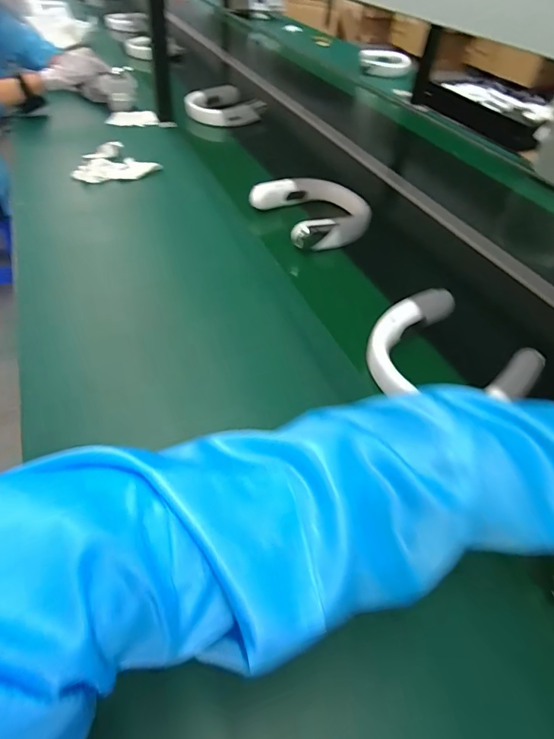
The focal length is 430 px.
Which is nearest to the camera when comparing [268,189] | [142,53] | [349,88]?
[268,189]

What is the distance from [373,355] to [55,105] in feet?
3.95

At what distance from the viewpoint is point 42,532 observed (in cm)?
19.4

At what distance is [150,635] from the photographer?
0.745 feet

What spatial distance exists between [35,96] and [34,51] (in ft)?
1.02

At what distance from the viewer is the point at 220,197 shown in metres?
0.85

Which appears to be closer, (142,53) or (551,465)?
(551,465)

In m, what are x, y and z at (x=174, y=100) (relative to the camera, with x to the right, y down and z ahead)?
(-0.457, -1.211, 1.735)

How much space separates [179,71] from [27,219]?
137.7 cm

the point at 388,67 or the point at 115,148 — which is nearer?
the point at 115,148

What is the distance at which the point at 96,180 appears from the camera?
849 mm

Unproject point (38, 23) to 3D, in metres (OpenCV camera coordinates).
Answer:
(-0.999, -1.453, 1.573)

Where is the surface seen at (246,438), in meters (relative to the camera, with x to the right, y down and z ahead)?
(-0.018, 0.038, 0.291)

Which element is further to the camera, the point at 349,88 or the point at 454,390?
the point at 349,88

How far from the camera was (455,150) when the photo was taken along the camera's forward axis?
1.30 meters

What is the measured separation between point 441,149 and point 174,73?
46.76 inches

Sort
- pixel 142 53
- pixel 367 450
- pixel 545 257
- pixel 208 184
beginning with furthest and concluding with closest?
pixel 142 53, pixel 545 257, pixel 208 184, pixel 367 450

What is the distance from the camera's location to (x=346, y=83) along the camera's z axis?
1744mm

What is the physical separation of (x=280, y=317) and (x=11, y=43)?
1250 millimetres

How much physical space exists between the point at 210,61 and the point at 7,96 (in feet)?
3.27

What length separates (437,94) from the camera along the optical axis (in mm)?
1322

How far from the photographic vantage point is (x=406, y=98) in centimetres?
140.8

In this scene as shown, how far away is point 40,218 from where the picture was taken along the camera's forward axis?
0.74 m
